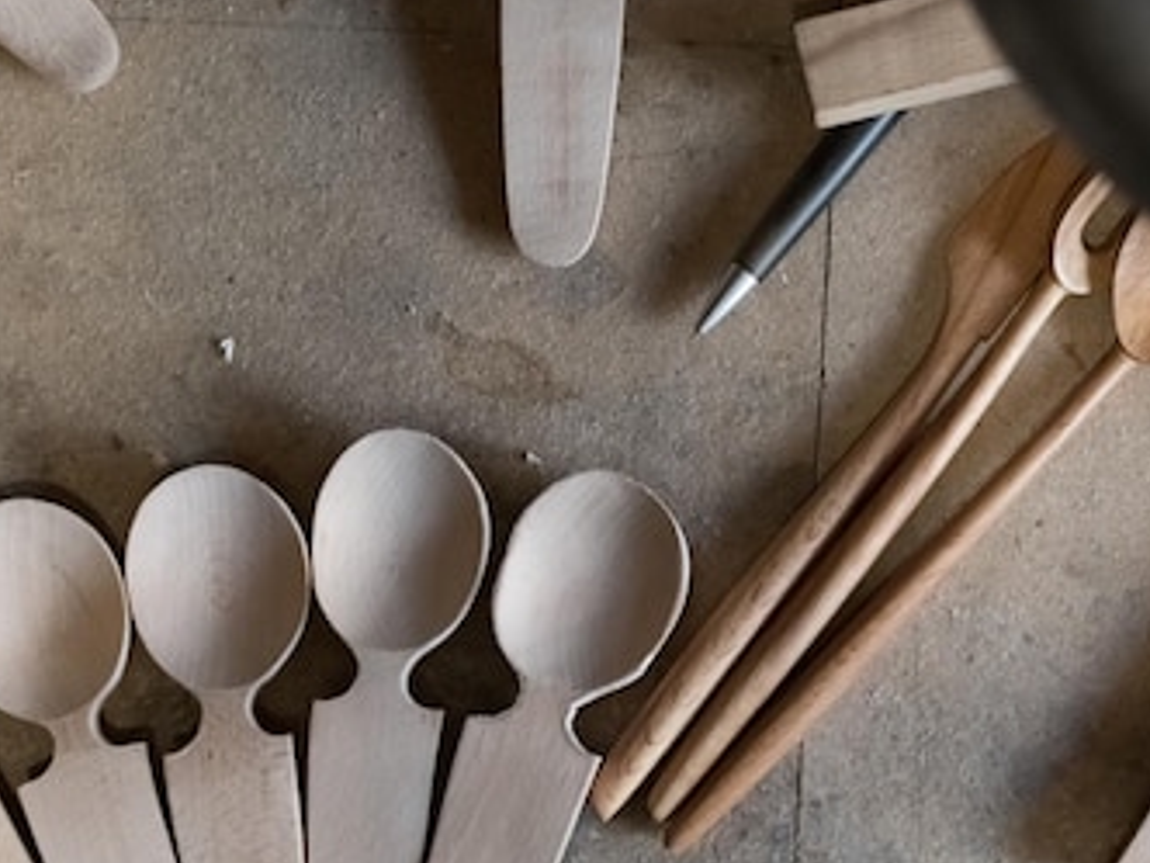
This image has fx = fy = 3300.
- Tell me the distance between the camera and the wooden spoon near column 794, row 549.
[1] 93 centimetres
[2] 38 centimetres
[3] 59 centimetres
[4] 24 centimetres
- 1
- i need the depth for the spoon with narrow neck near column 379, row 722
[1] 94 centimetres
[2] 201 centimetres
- 1
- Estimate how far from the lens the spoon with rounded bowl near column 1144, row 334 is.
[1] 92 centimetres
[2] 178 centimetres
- 1
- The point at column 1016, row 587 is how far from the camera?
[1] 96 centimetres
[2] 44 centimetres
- 1
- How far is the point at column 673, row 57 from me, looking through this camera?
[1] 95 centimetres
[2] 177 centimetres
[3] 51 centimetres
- 1
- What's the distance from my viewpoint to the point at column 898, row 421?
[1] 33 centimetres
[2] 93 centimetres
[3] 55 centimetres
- 2
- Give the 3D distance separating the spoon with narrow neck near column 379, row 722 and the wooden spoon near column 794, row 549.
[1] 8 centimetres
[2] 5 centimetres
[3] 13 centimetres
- 3
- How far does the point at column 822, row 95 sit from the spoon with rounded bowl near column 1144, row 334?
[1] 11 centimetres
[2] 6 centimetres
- 1
